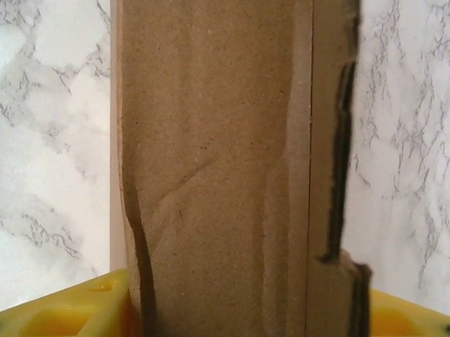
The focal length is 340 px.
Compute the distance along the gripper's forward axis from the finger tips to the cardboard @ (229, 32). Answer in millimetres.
around 15 millimeters
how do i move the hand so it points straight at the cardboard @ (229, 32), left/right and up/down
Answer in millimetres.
right by 1 millimeter / up by 65 millimeters
